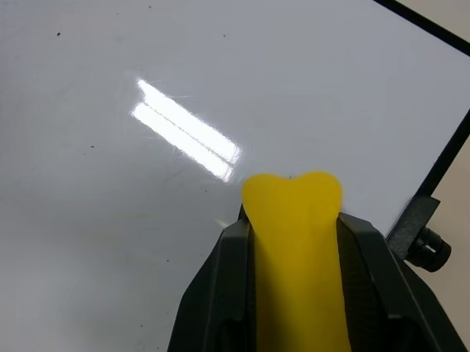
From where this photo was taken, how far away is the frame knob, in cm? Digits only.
10.8

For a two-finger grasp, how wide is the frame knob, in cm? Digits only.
1.3

